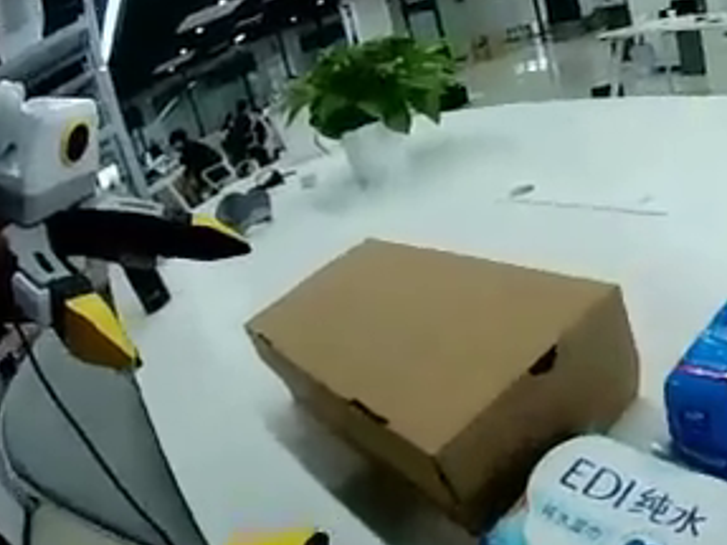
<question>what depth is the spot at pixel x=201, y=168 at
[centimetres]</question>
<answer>559.9 cm</answer>
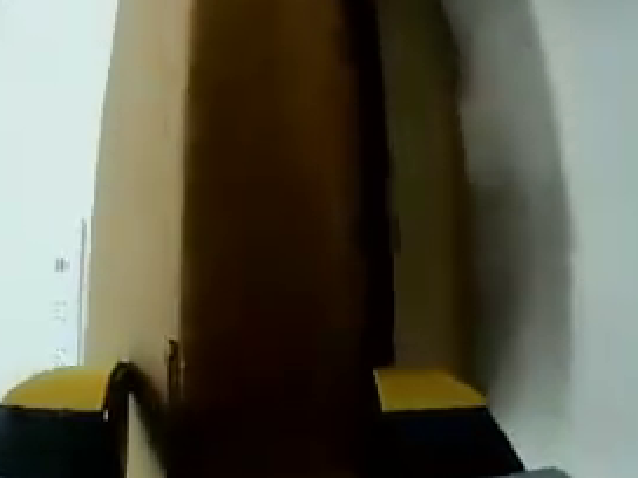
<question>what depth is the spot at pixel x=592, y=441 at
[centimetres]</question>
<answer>17.5 cm</answer>
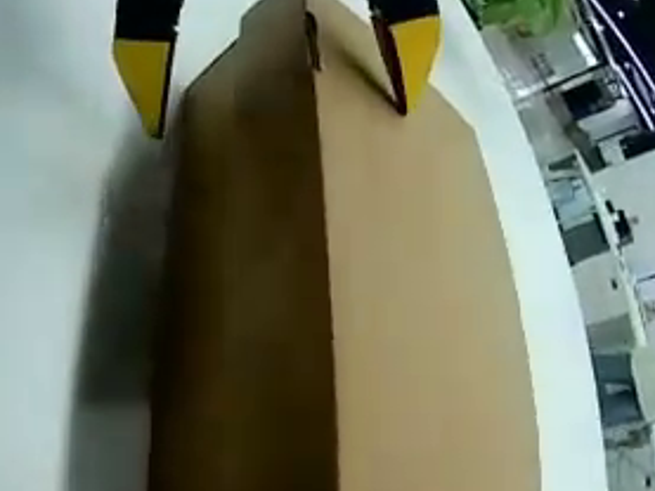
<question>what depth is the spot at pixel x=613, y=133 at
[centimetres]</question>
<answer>565.7 cm</answer>
